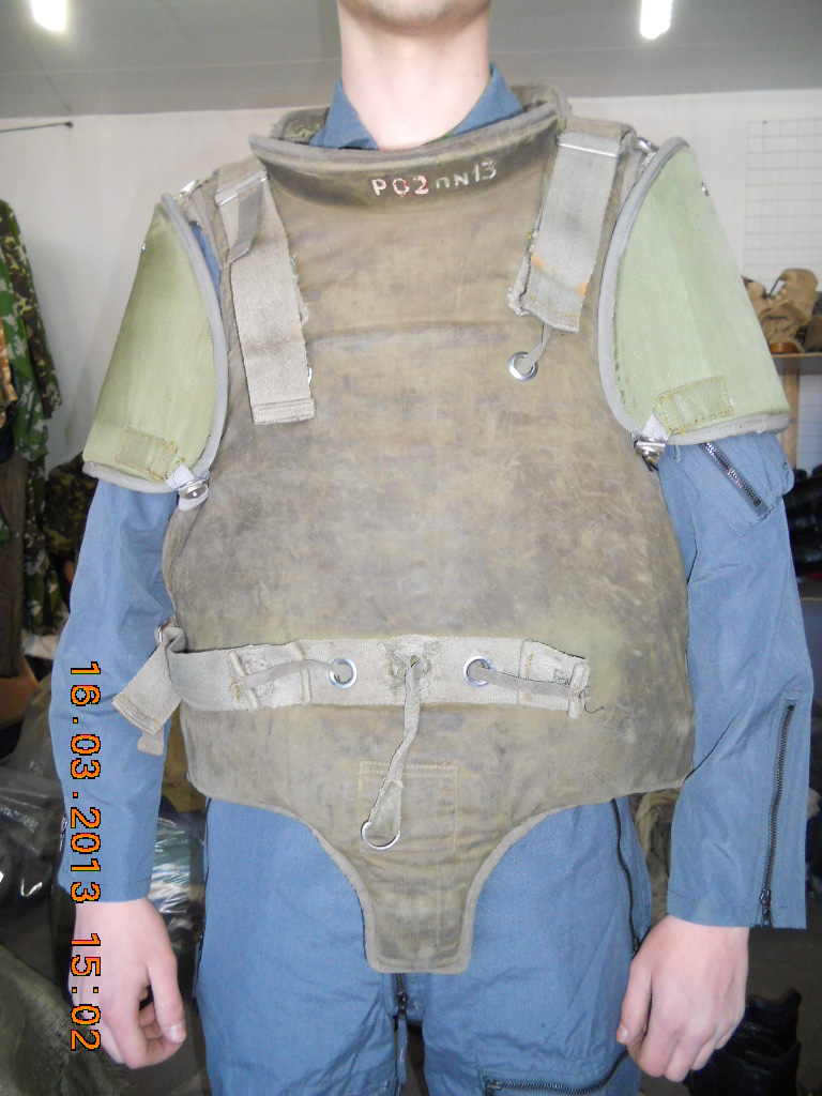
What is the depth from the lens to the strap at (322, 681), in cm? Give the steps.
Opposite edges: (115, 708), (589, 666)
Actual size across the view ≈ 37.0 cm
Size in the image = √((589 - 115)² + (708 - 666)²) = 476 px
Focal length ≈ 850 px
Distance from the camera = focal length · actual size / size in the image = 850 · 37.0 / 476 = 66.1 cm
